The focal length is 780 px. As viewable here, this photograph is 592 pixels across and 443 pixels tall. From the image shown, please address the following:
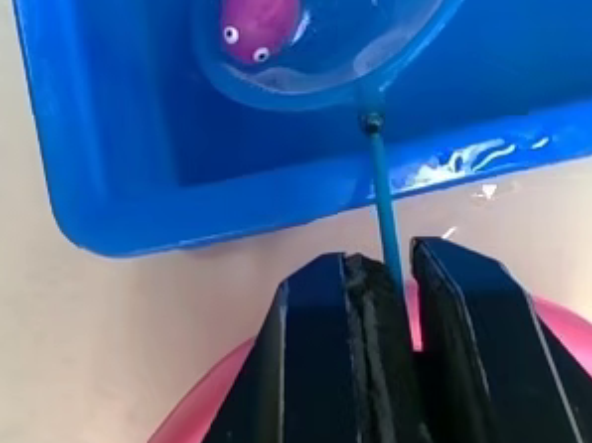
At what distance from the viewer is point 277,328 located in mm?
74

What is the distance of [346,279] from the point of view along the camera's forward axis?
0.083 metres

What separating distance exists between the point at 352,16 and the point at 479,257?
111 mm

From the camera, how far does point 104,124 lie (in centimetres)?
14.5

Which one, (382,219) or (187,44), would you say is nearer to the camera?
(382,219)

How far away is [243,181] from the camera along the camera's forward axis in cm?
13.4

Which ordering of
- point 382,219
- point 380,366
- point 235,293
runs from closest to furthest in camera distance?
point 380,366
point 382,219
point 235,293

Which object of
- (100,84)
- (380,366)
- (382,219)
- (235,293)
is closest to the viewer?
(380,366)

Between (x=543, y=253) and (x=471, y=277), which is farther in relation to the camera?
(x=543, y=253)

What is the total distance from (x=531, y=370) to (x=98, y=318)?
16.6cm

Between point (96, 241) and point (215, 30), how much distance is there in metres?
0.066

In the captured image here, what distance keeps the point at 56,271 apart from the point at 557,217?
135 millimetres

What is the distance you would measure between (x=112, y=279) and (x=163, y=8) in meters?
0.073

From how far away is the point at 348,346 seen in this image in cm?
7.0

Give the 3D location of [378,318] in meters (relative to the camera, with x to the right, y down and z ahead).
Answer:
(0.008, 0.009, 0.075)

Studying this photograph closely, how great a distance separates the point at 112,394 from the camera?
21.4 centimetres

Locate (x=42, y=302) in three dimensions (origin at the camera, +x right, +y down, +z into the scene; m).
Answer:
(-0.069, 0.022, 0.216)

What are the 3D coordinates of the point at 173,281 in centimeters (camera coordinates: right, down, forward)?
(-3.3, 1.6, 21.2)

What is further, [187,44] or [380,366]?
[187,44]

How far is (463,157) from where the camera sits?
0.427 feet

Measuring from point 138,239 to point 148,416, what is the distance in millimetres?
94

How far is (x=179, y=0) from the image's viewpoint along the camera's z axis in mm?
194

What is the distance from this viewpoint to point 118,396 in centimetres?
21.4
